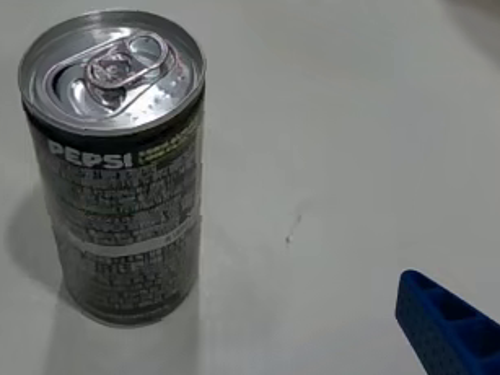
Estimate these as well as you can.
the can measured width ... 4.8 cm.
depth of the can ... 17.5 cm.
